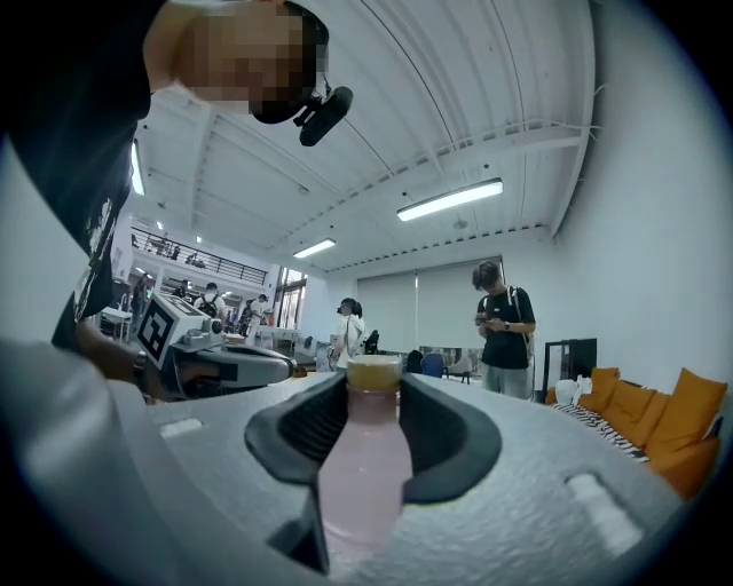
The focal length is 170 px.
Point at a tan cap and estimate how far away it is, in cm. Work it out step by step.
Pixel: (370, 373)
Edge pixels: (347, 373), (400, 373)
Apparent span = 400 - 347 = 53 px
True span ~ 3.3 cm
Depth = focal length * true span / apparent span = 170 * 3.3 / 53 = 10.6 cm
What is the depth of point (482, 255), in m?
3.05
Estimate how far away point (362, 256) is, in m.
4.42
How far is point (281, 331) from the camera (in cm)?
525.0
